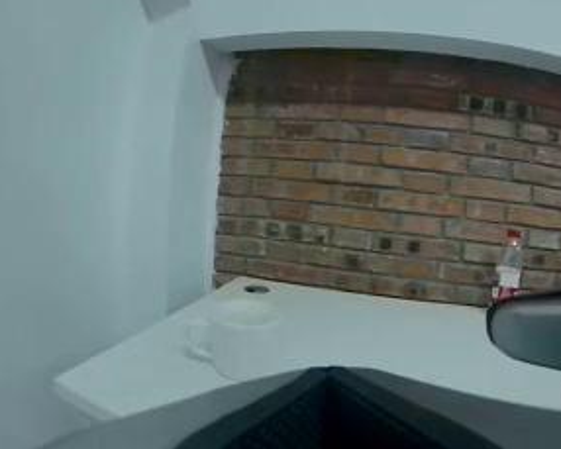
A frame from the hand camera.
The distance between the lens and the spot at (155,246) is 72.9 cm.
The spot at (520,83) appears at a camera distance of 60.4 cm.
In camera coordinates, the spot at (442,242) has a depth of 70.4 cm.
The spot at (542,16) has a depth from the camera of 45.2 cm.
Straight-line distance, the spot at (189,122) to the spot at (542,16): 91.8 cm.
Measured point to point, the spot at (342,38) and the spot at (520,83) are 50.0 cm apart.
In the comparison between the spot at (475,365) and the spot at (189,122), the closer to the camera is the spot at (475,365).
